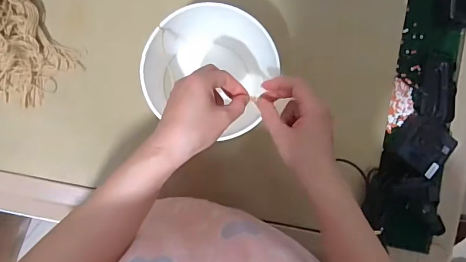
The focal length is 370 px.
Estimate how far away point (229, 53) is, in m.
0.435
